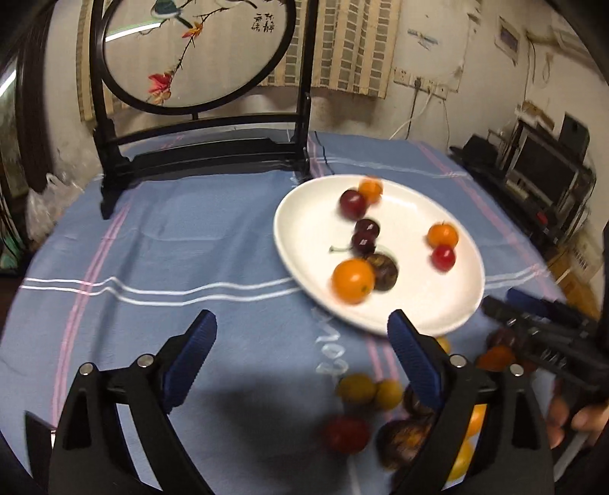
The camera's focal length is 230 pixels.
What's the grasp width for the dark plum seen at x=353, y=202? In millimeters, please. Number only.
36
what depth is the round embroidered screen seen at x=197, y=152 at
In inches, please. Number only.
13.0
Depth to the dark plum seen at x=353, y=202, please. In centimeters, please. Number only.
27.5
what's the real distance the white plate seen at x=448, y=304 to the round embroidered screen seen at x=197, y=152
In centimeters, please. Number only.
41.0
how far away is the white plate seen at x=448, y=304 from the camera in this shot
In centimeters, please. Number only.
21.0
